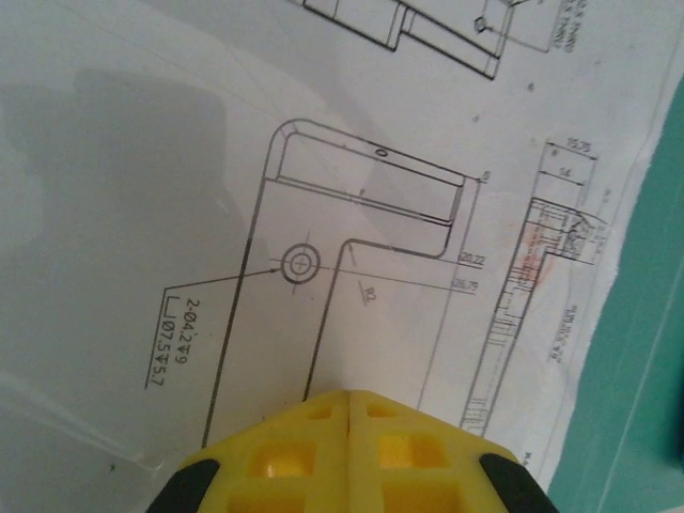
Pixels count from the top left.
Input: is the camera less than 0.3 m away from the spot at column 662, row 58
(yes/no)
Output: Yes
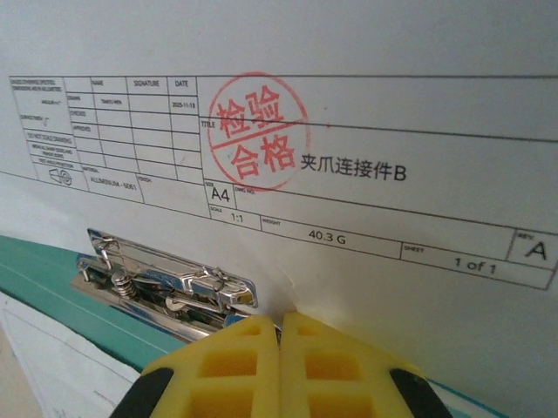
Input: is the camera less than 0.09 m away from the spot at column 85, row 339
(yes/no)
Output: No
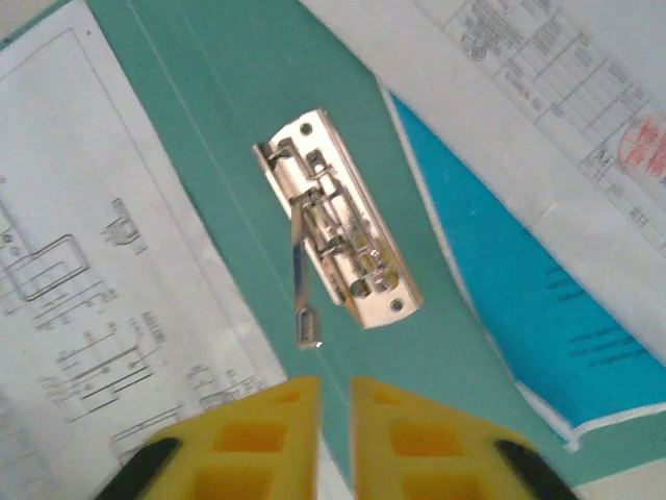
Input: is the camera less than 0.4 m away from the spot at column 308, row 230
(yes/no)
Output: Yes
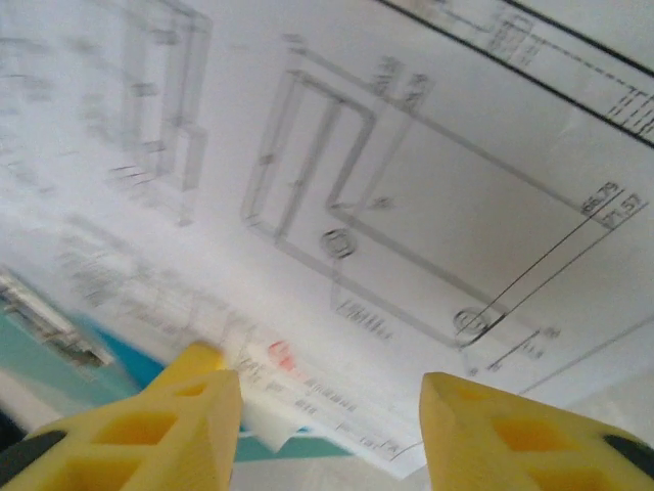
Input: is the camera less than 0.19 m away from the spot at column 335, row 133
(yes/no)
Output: Yes
